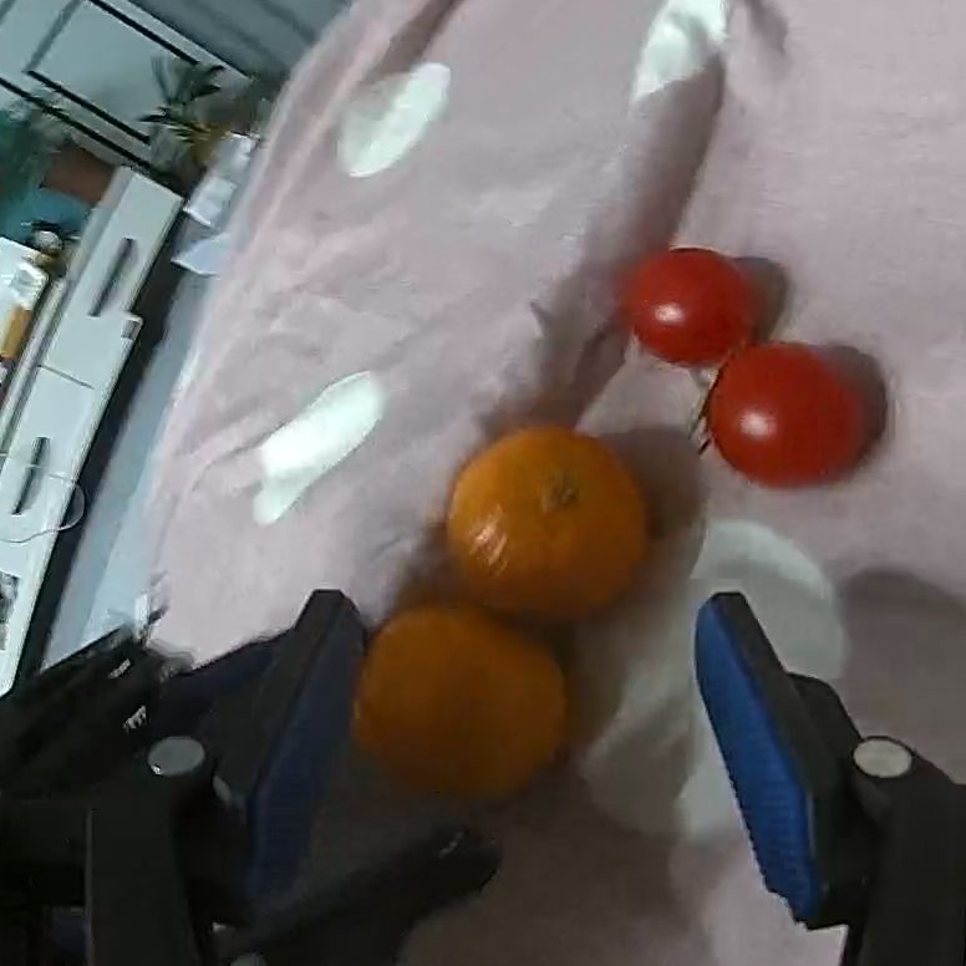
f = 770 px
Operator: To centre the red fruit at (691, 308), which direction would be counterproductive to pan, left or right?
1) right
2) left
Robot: 2
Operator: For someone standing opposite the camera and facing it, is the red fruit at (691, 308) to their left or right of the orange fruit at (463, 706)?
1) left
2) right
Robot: 1
